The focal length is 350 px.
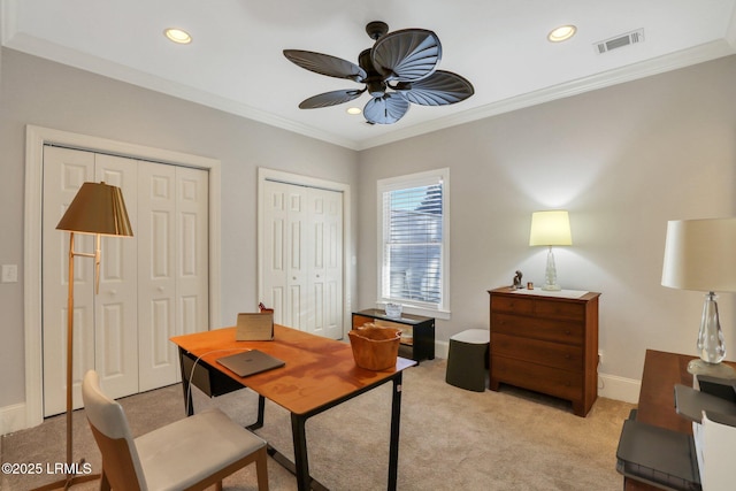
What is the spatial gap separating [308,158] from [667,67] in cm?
340

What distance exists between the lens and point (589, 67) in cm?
276

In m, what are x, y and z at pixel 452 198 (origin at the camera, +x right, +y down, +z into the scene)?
(0.94, -0.53, 3.86)

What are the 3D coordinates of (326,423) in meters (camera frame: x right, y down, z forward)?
(-0.30, 1.28, 2.49)

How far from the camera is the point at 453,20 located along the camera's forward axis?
2.20 m

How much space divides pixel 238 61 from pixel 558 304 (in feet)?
10.2

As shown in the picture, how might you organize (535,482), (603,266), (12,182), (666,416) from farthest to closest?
(603,266), (12,182), (535,482), (666,416)

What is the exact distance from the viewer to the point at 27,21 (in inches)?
86.6

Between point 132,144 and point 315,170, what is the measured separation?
1933mm

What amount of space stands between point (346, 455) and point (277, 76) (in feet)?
9.48

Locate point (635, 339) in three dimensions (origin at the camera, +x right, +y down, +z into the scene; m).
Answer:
(2.16, 0.76, 2.79)

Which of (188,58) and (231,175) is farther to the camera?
(231,175)

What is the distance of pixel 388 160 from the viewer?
4.48m

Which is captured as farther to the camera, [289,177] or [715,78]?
[289,177]

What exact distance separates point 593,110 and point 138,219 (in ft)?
13.1

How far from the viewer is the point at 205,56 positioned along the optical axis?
2617 mm

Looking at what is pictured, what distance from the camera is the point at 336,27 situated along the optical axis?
7.41 ft

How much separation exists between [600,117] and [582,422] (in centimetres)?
244

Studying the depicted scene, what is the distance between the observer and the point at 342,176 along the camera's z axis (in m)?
4.62

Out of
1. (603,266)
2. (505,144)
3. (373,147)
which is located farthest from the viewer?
(373,147)

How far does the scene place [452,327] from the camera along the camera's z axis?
3.87 metres

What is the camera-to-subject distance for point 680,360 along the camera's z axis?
1.74 metres

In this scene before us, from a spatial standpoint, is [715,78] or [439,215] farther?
[439,215]
